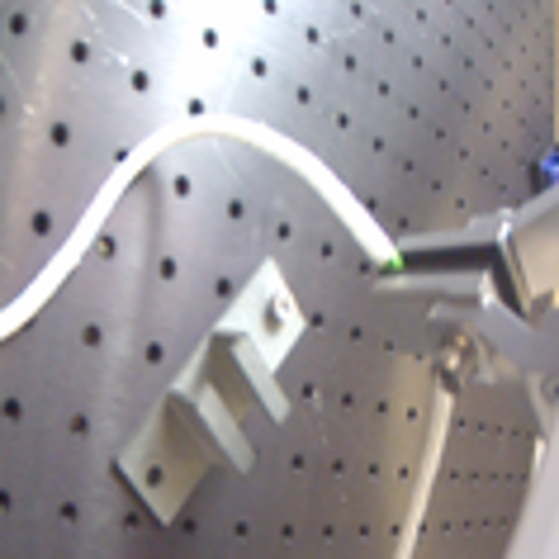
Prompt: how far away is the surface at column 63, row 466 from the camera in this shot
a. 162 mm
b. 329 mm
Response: a

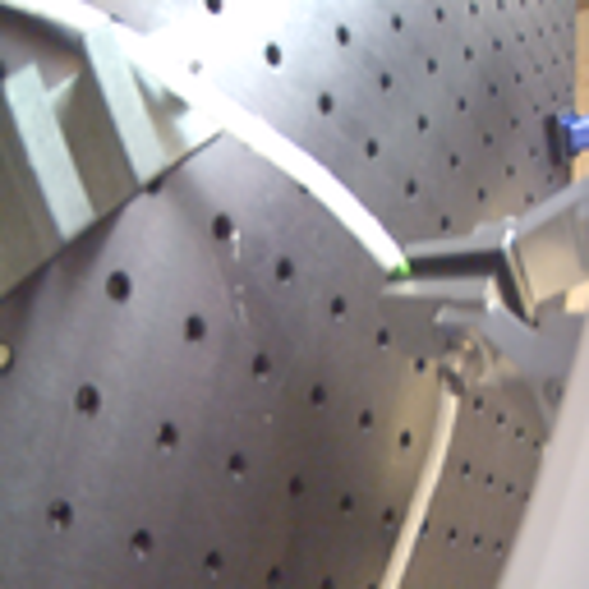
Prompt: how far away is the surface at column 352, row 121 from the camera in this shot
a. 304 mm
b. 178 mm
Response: b

